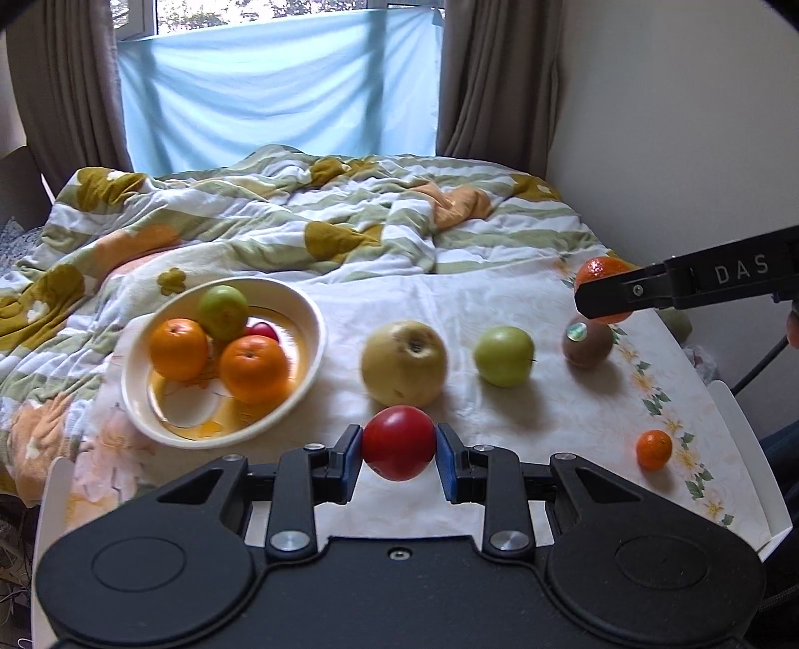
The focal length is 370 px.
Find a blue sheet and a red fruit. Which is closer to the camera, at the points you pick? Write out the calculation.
Blue sheet: at (345, 82), depth ~ 115.1 cm
Red fruit: at (398, 442), depth ~ 13.4 cm
Comparison: 13.4 < 115.1
Closer: red fruit
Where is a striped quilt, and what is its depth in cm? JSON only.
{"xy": [123, 242], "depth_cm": 67.4}
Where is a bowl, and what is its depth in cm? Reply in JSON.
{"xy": [193, 409], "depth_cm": 27.7}
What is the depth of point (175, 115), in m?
1.053
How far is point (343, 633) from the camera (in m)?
0.041
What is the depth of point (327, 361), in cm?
32.8
